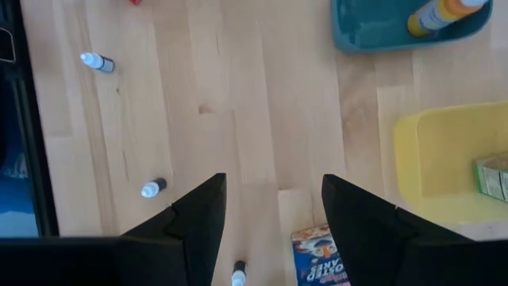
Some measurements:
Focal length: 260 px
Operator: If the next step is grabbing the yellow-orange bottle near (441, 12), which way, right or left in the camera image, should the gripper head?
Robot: Right.
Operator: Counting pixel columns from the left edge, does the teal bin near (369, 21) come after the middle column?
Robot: Yes.
